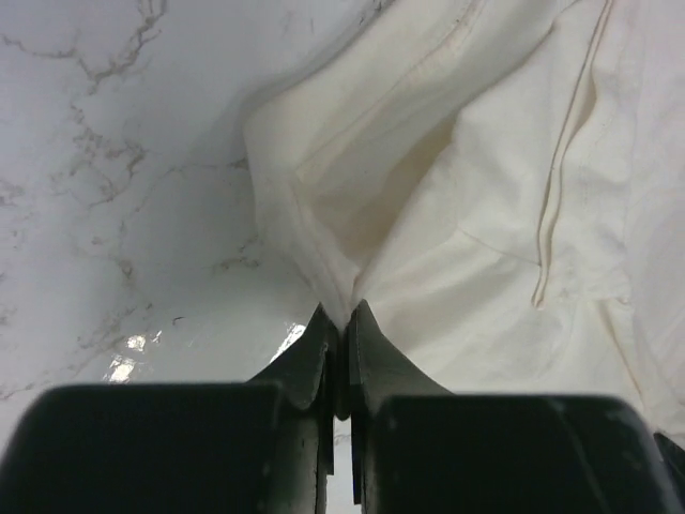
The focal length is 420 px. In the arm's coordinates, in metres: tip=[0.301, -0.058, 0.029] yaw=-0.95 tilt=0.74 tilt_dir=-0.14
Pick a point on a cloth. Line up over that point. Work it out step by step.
Cloth: at (445, 177)
Going straight down, the gripper lands at: (316, 290)
Error right in the image ≈ 0.057 m
Error up in the image ≈ 0.040 m
Image right, in the arm's axes = (cos(yaw), sin(yaw)) = (cos(-0.95), sin(-0.95)) = (0.582, -0.813)
Image up, in the arm's axes = (-sin(yaw), cos(yaw)) = (0.813, 0.582)
Move = error right × image right + error up × image up = 0.057 × (0.582, -0.813) + 0.040 × (0.813, 0.582) = (0.066, -0.023) m
New position = tip + move = (0.301, -0.058) + (0.066, -0.023) = (0.367, -0.081) m
Distance to move = √(0.066² + (-0.023)²) = 0.070 m
Already lined up (within 0.02 m)? 0.070 ≥ 0.02, so no
